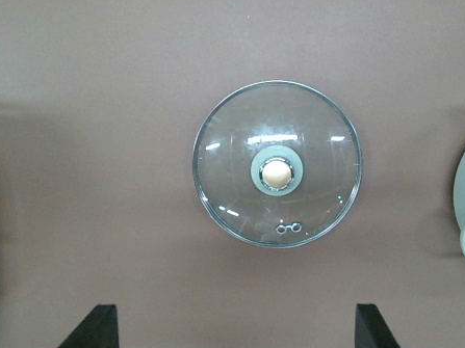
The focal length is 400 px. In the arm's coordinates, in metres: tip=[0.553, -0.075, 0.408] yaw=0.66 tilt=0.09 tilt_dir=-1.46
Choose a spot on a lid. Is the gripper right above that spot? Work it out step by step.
Lid: at (278, 164)
Spot straight below the gripper: (270, 157)
Gap right in the image ~ 0.011 m
Gap up in the image ~ -0.010 m
Image right, in the arm's axes = (cos(yaw), sin(yaw)) = (cos(0.66), sin(0.66)) = (0.790, 0.613)
Image up, in the arm's axes = (-sin(yaw), cos(yaw)) = (-0.613, 0.790)
Move = gap right * image right + gap up * image up = 0.011 * (0.790, 0.613) + (-0.010) * (-0.613, 0.790) = (0.015, -0.001) m
Target = tip + move = (0.553, -0.075) + (0.015, -0.001) = (0.568, -0.076) m
Distance to move = sqrt(0.015**2 + (-0.001)**2) = 0.015 m
Lined up (within 0.02 m)? 0.015 < 0.02, so yes
